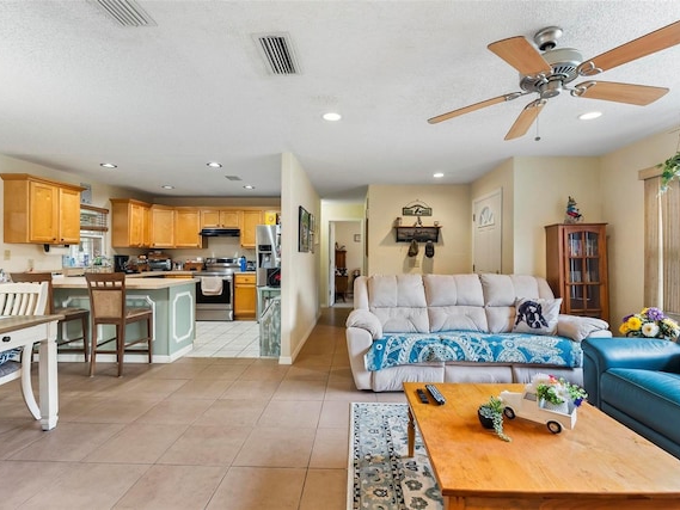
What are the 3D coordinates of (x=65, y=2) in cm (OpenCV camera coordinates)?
(-124, -114, 157)

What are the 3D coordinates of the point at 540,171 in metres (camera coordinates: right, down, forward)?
(2.38, -0.99, 3.95)

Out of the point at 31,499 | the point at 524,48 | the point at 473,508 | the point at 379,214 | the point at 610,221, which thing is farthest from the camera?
the point at 379,214

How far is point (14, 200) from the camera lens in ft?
13.1

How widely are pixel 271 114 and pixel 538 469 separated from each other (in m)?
2.77

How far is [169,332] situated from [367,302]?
2250 millimetres

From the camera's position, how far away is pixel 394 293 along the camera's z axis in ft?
11.6

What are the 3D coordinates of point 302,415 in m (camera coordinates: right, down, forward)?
(-0.27, 1.20, 2.54)

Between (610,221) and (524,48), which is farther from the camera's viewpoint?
(610,221)

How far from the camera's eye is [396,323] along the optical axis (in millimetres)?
3360

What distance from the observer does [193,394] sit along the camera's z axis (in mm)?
2952

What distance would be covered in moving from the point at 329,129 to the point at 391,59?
4.01ft

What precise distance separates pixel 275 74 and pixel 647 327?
3.23 meters

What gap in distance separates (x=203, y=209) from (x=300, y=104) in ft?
15.3

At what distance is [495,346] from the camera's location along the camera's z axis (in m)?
2.86

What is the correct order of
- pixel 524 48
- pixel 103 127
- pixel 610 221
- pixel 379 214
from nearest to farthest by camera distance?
pixel 524 48
pixel 103 127
pixel 610 221
pixel 379 214

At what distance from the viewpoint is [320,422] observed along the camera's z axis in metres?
2.43

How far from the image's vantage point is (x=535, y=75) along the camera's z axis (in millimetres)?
1657

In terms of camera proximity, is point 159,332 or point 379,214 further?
point 379,214

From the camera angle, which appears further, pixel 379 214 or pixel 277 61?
pixel 379 214

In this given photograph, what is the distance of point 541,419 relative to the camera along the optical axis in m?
1.49

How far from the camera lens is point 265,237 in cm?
530

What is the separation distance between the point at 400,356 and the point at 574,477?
1745 millimetres
